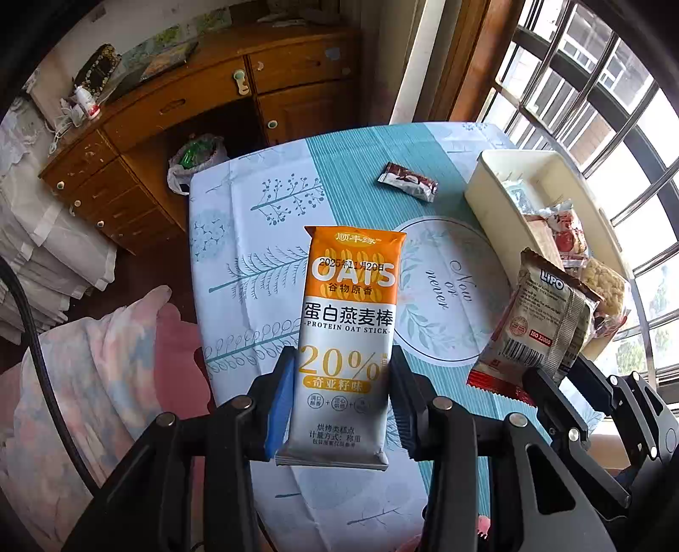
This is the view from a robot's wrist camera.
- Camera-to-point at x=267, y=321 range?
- 0.298 m
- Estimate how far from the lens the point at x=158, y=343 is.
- 0.427 m
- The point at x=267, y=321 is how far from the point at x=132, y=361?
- 0.339 m
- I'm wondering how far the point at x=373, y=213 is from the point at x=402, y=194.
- 0.060 m
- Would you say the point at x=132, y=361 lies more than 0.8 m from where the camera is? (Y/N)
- N
